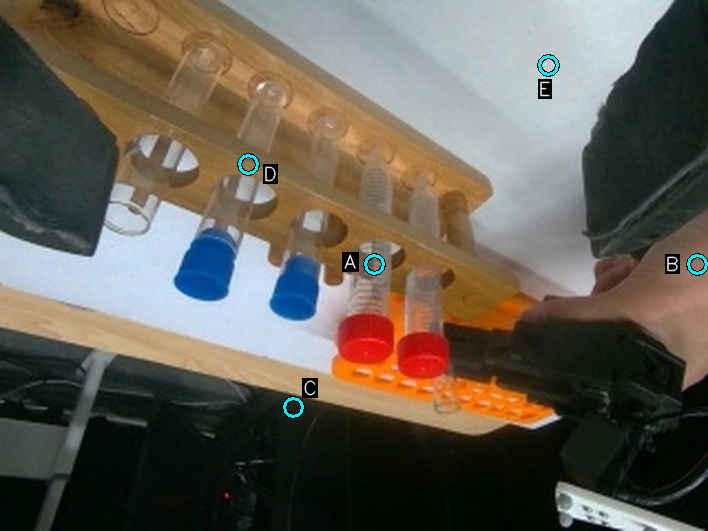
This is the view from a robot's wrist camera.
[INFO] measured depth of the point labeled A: 196 mm
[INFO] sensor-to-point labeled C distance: 1688 mm
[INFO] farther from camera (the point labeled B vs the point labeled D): the point labeled B
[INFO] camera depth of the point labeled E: 228 mm
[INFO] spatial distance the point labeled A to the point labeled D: 62 mm
